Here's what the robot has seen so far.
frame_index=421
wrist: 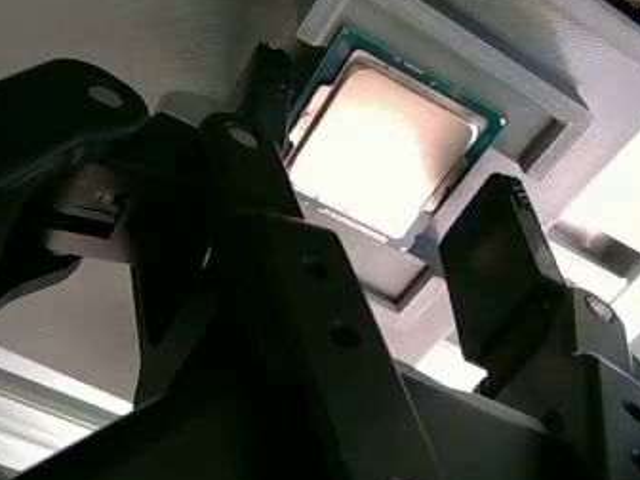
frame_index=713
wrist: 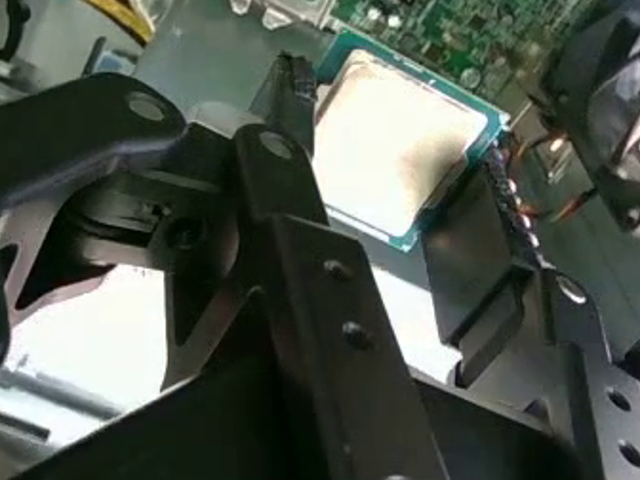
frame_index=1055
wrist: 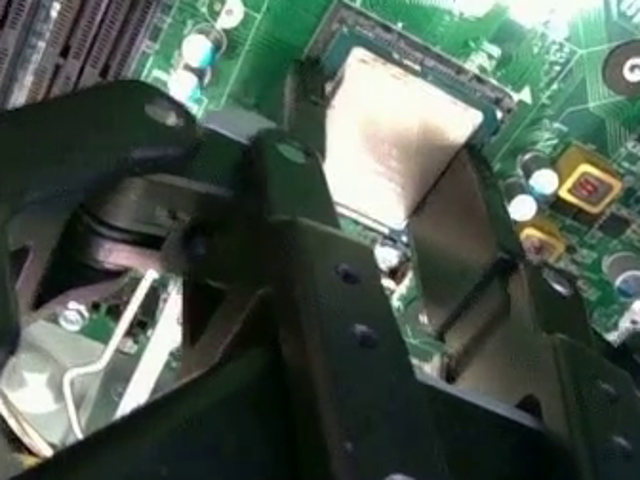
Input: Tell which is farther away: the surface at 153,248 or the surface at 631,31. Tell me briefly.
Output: the surface at 631,31
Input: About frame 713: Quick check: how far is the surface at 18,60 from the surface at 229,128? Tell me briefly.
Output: I'd say 0.235 meters.
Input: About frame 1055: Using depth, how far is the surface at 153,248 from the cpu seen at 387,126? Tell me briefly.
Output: Straight line: 0.060 meters.
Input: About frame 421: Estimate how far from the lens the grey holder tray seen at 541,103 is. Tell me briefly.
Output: About 0.143 meters from the camera.
